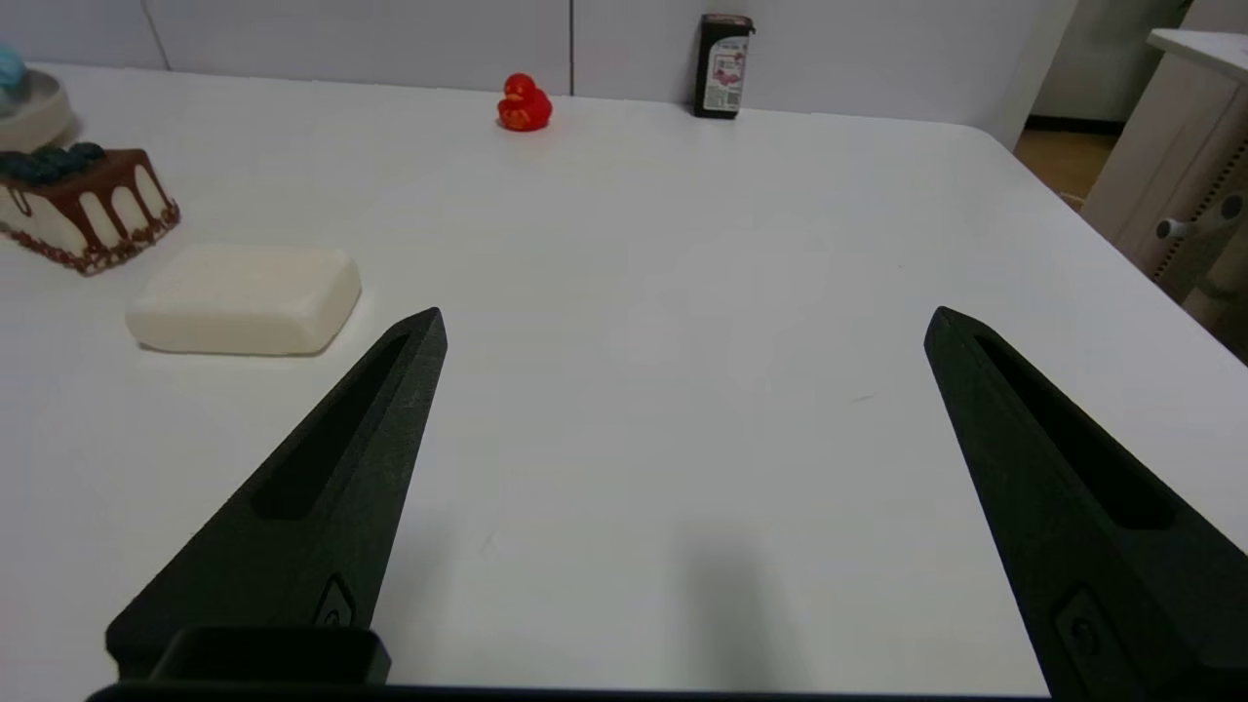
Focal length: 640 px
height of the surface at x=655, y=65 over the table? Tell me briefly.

Measured up from the table, the surface at x=655, y=65 is at 1.3 inches.

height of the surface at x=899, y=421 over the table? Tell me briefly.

The surface at x=899, y=421 is 0.0 inches above the table.

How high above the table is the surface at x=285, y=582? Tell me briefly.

Relative to the table, the height of the surface at x=285, y=582 is 5.0 inches.

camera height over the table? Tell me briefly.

The lens's height over the table is 7.5 inches.

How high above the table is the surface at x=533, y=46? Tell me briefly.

Measured up from the table, the surface at x=533, y=46 is at 1.6 inches.

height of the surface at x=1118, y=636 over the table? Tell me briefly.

The surface at x=1118, y=636 is 4.8 inches above the table.

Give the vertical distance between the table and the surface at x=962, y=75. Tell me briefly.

Measured up from the table, the surface at x=962, y=75 is at 1.7 inches.

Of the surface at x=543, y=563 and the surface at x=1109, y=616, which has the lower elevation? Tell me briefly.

The one that's lower is the surface at x=543, y=563.

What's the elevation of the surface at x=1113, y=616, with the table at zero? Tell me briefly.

The surface at x=1113, y=616 is 4.9 inches above the table.

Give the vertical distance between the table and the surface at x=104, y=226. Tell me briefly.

Measured up from the table, the surface at x=104, y=226 is at 0.8 inches.

